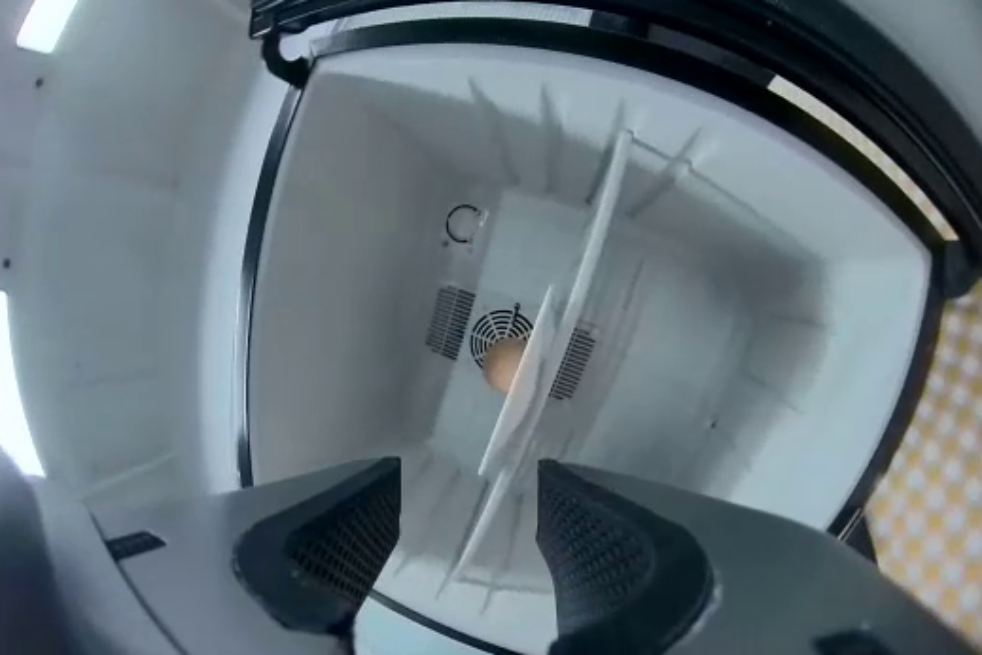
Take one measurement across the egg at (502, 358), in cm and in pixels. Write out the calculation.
Physical size ≈ 3.8 cm
Edges: (492, 388), (509, 338)
Size in pixels = √((509 − 492)² + (388 − 338)²) = 53 px
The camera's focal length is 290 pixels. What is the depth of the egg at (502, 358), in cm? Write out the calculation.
Distance from the camera = focal length × physical size / size in pixels = 290 × 3.8 / 53 = 20.8 cm
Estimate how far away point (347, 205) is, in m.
0.22
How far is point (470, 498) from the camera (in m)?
0.31
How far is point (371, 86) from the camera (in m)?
0.15
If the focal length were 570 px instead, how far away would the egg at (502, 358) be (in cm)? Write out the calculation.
Distance from the camera = focal length × physical size / size in pixels = 570 × 3.8 / 53 = 40.9 cm
